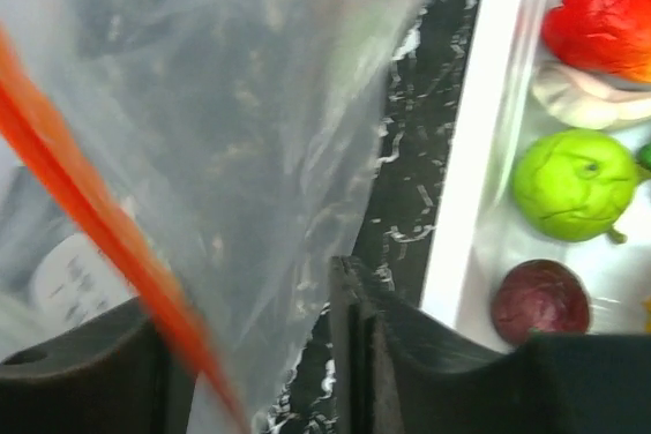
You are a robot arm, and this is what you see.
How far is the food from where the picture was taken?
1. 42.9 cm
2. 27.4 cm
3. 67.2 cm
2
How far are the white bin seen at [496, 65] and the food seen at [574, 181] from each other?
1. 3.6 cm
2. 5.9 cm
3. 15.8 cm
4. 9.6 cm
4
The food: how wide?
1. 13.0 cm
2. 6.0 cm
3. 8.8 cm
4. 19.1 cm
2
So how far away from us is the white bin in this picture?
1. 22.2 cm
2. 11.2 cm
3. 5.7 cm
1
